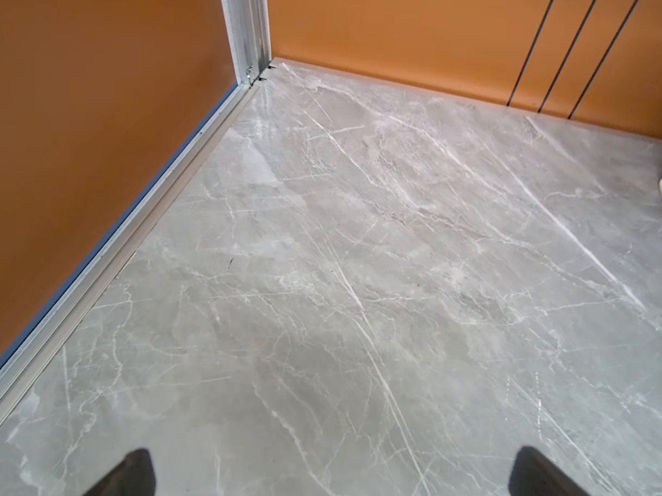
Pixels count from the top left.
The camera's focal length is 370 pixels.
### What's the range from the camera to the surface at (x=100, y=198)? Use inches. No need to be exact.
approx. 12 in

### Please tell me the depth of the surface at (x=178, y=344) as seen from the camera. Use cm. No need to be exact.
approx. 25 cm

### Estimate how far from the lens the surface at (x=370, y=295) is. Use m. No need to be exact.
approx. 0.28 m

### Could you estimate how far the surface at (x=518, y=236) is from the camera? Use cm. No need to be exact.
approx. 32 cm

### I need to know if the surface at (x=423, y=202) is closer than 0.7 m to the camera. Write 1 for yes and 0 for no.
1

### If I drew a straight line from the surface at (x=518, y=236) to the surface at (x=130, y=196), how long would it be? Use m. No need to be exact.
approx. 0.35 m

